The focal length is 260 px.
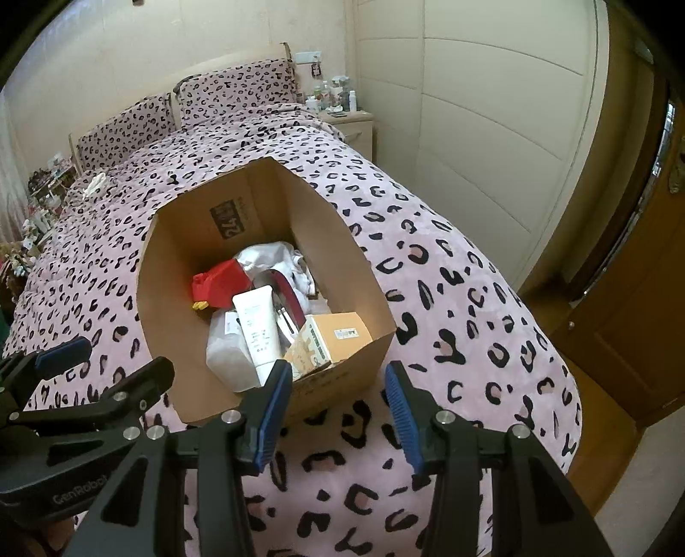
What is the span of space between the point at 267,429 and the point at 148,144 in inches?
67.35

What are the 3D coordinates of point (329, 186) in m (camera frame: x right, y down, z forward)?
(-0.017, -0.231, 0.525)

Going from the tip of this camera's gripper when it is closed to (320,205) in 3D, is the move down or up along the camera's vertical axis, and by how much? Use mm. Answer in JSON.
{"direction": "up", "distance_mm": 113}

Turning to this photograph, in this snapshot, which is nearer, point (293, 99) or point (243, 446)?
point (243, 446)

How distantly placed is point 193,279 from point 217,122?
1.312 metres

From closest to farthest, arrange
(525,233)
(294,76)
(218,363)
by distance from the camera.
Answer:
(218,363)
(525,233)
(294,76)

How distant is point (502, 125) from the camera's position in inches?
24.36

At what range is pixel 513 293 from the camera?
0.373m

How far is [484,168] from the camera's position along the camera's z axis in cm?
79.8

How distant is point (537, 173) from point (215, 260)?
901 millimetres

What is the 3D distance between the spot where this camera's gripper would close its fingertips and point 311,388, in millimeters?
66

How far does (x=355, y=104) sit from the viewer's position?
1369 millimetres

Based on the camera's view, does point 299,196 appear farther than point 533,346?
No

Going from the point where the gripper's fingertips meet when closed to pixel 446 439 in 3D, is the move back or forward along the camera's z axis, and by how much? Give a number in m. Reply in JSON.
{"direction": "back", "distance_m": 0.059}

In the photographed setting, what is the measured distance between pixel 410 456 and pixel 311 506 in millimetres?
220

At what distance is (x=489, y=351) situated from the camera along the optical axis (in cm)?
29.7

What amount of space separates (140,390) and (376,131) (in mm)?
1783

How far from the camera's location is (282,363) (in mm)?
115

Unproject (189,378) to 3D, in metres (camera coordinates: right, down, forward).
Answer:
(-0.120, 0.068, 0.182)

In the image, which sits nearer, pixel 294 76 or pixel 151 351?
pixel 151 351

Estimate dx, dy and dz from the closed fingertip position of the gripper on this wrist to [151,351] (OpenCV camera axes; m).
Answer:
(-0.137, 0.005, 0.026)

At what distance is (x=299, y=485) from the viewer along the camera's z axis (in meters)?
0.223

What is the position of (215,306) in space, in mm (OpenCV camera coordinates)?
(-134, 12, 266)

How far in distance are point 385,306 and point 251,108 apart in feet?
4.922

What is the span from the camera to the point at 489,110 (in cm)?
63.5

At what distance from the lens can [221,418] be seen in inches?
3.00

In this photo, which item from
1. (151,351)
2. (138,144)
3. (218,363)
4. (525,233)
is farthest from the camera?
(138,144)
